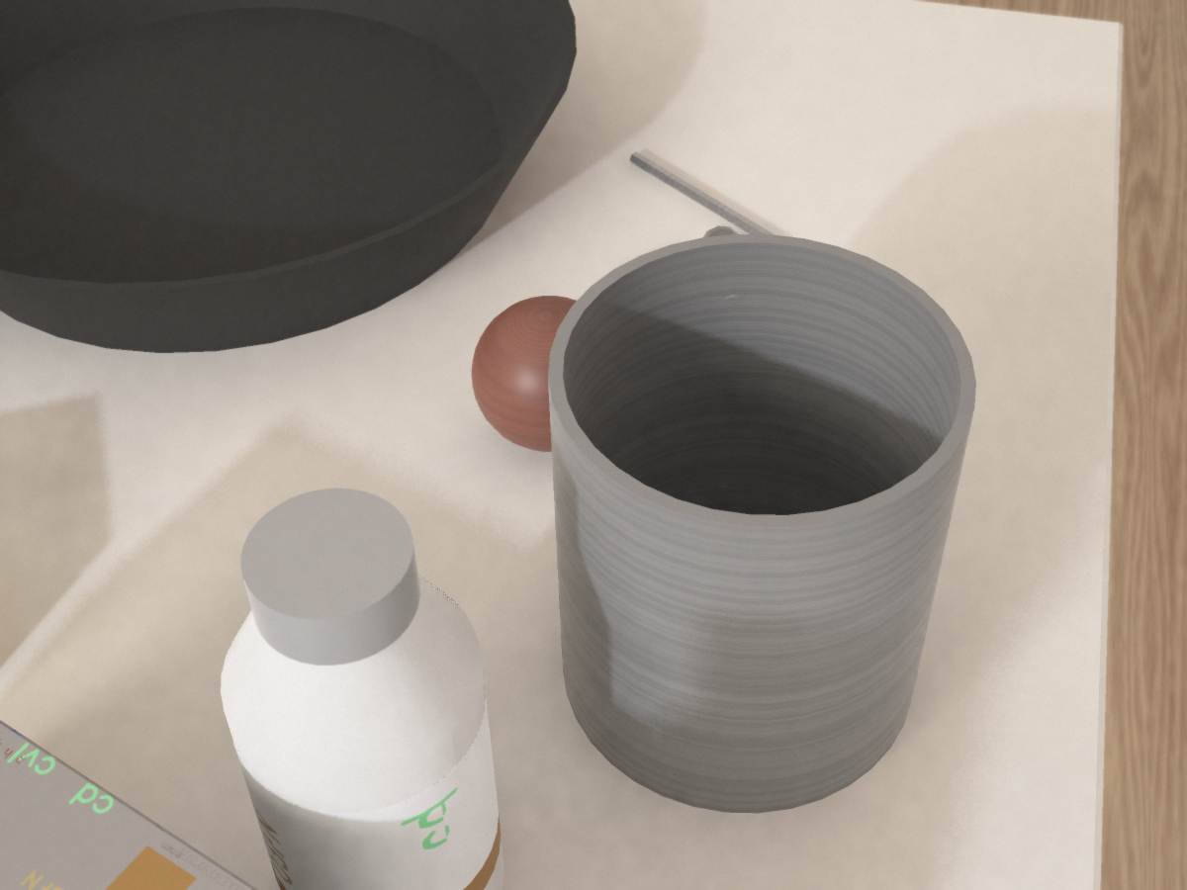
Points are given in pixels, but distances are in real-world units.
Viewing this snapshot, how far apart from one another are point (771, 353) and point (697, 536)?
8.8 centimetres

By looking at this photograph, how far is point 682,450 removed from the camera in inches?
15.85

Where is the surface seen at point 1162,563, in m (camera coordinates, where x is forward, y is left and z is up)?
(1.561, -0.550, -0.114)

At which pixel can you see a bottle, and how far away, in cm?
(359, 706), 28.5 cm

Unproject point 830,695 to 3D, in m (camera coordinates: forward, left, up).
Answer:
(0.343, -0.050, -0.053)

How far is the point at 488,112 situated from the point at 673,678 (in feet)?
0.921

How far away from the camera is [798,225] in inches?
20.53

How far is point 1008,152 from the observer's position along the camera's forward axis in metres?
0.547

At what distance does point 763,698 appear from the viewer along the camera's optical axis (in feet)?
1.113

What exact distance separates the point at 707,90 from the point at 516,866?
0.312 meters

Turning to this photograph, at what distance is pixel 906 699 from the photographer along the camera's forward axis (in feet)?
1.235

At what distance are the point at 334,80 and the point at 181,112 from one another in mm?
55

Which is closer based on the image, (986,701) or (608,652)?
(608,652)

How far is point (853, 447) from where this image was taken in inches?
15.33

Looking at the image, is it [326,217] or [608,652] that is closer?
[608,652]

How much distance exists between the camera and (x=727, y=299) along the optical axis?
370 mm

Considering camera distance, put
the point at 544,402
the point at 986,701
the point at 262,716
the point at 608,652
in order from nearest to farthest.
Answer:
the point at 262,716, the point at 608,652, the point at 986,701, the point at 544,402

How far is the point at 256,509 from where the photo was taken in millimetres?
439
